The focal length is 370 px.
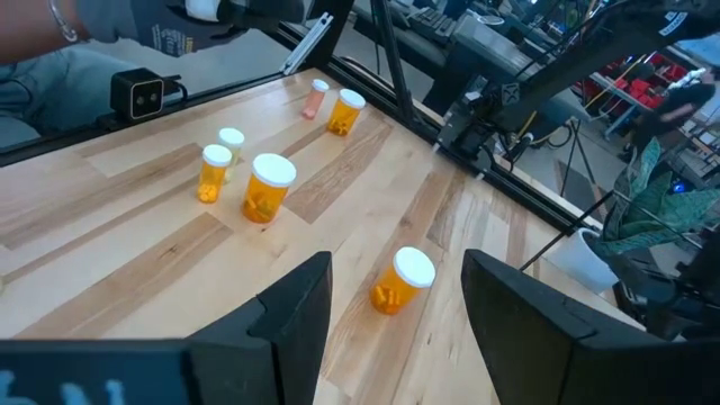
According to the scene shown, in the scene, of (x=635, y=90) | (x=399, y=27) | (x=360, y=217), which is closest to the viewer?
(x=360, y=217)

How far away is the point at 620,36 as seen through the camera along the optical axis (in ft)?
1.577

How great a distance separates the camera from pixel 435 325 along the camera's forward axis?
1.352ft

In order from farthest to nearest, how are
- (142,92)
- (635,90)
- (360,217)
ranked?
(635,90) → (360,217) → (142,92)

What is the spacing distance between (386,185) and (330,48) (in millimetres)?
360

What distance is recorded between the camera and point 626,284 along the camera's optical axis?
361 millimetres

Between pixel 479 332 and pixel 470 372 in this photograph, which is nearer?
pixel 479 332

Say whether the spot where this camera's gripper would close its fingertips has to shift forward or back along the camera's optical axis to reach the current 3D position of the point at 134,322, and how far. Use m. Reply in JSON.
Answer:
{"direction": "forward", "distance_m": 0.165}

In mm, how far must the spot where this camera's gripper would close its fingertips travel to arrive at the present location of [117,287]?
276

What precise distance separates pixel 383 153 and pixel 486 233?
0.225 metres

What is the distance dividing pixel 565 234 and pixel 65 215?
0.786 metres

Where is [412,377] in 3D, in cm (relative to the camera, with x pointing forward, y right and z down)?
(35.1, 4.6, 16.8)

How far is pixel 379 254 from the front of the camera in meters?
0.453

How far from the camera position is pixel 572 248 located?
591 mm

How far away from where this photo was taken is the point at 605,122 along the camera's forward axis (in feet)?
14.634

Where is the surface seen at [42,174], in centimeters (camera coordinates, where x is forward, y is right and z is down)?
(32.3, -29.2, -2.7)

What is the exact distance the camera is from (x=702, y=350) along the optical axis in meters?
0.037

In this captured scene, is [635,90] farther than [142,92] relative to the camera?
Yes

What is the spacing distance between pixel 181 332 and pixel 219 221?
4.96 inches

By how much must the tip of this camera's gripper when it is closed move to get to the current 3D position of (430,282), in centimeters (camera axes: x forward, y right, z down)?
(24.8, 5.4, 5.9)

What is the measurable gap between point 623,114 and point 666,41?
15.838 ft

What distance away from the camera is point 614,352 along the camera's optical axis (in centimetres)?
4.8

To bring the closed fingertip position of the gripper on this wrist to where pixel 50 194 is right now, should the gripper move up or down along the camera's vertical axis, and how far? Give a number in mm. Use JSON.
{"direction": "up", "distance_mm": 28}

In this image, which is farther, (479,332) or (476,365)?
(476,365)

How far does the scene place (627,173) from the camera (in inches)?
21.38

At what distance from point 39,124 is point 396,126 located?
628 mm

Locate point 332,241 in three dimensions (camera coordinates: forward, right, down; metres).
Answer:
(0.434, -0.039, 0.044)
